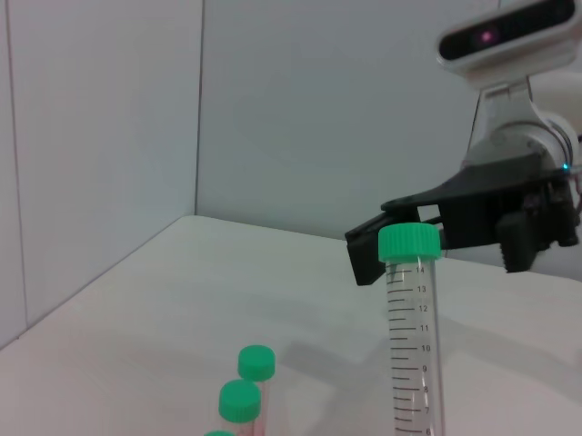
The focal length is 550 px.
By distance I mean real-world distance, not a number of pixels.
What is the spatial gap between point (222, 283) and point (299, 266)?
111mm

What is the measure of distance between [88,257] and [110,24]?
0.234m

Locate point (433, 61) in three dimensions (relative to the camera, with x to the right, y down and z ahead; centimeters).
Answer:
(18.1, -19.5, 68.2)

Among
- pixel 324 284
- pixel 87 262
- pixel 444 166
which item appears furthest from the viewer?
pixel 444 166

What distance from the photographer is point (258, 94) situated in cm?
75.0

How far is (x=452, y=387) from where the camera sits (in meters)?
0.496

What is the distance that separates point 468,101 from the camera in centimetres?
69.1

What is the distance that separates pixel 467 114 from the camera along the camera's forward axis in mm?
697

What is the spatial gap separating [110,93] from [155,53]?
0.095 metres

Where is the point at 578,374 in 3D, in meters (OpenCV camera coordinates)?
(0.283, 0.149, 0.539)

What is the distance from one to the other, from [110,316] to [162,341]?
6.6 cm

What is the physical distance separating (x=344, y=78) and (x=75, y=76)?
34.5 centimetres

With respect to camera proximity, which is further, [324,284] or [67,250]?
[324,284]

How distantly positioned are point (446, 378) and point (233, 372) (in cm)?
19.4

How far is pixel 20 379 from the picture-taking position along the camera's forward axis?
17.44 inches

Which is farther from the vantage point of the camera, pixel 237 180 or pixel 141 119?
pixel 237 180

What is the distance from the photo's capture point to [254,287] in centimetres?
62.6

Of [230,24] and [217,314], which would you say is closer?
[217,314]

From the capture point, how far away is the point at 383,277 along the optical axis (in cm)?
68.9

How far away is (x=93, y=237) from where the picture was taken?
0.583m

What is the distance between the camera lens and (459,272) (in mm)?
733

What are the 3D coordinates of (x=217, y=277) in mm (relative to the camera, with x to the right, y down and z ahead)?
(-78, 66, 639)

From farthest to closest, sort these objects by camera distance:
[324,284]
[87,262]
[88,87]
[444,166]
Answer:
[444,166]
[324,284]
[87,262]
[88,87]
